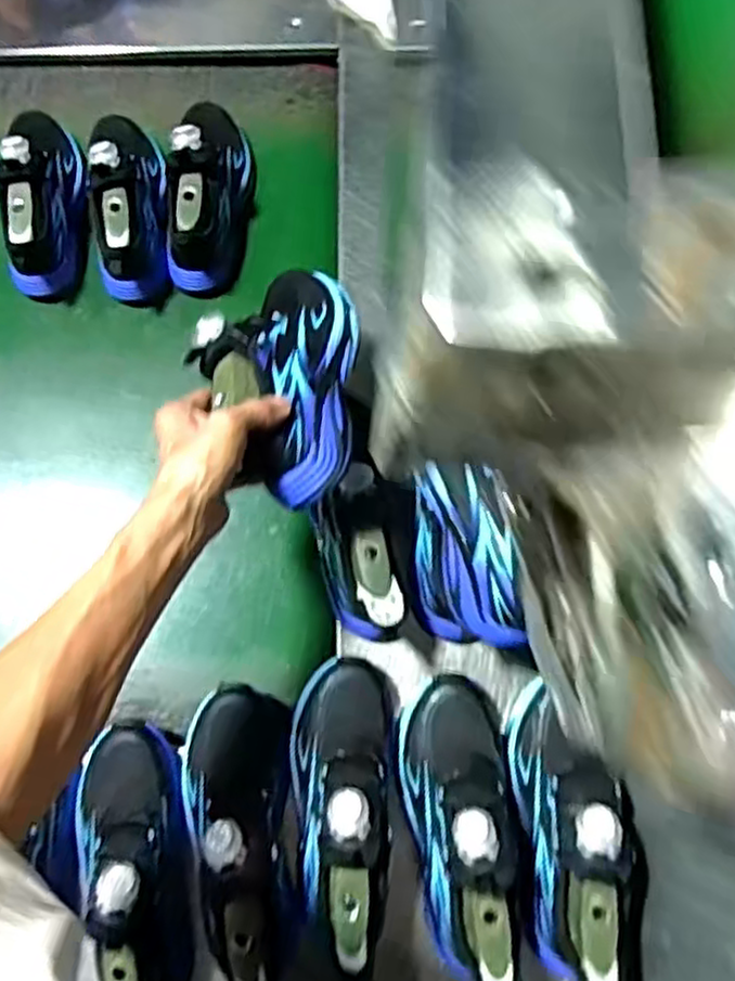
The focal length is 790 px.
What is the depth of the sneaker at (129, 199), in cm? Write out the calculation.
Opposite edges: (123, 115), (135, 308)
Actual size across the view ≈ 21.0 cm
Size in the image = √((135 − 123)² + (308 − 115)²) = 193 px
Distance from the camera = focal length × actual size / size in the image = 790 × 21.0 / 193 = 86.0 cm
